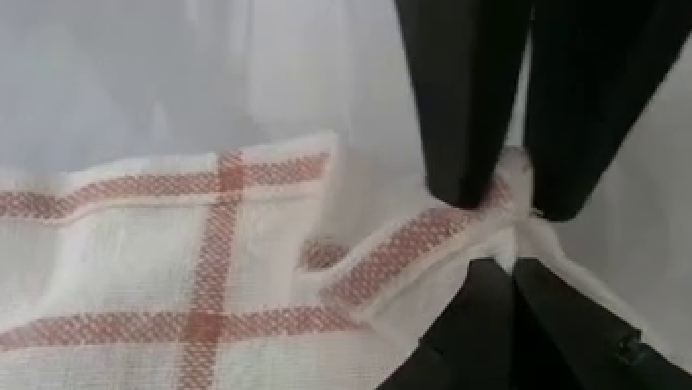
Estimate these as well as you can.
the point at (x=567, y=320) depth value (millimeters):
78
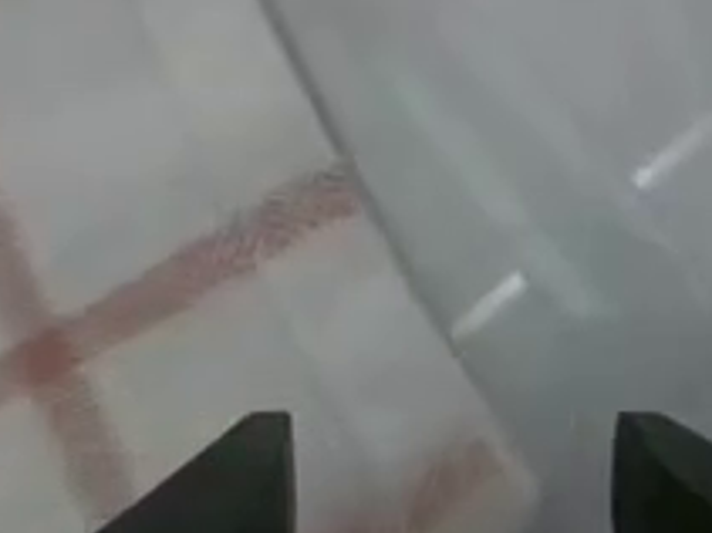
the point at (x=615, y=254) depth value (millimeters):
124
